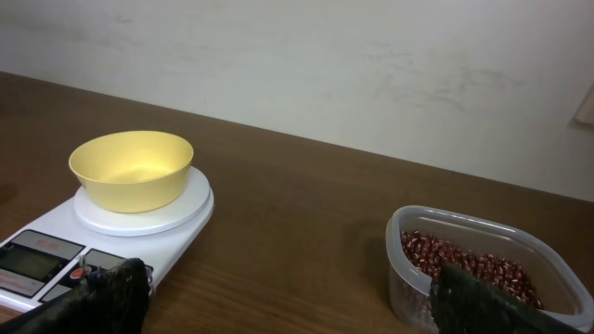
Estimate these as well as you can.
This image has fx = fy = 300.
(1) If the arm reached for the image centre instead of the bowl located at (128, 165), which way would it be off from the bowl located at (128, 165), right or left?
Solution: right
(2) To set a sponge in the opposite half of the image from the part of the scale located at (79, 230), should the robot put it in the left or right half?
Solution: right
(3) If you covered the left half of this photo with your hand, would most of the scale located at (79, 230) still be visible?
Solution: no
(4) Is the bowl located at (128, 165) closer to the image's left edge than to its right edge?
Solution: yes
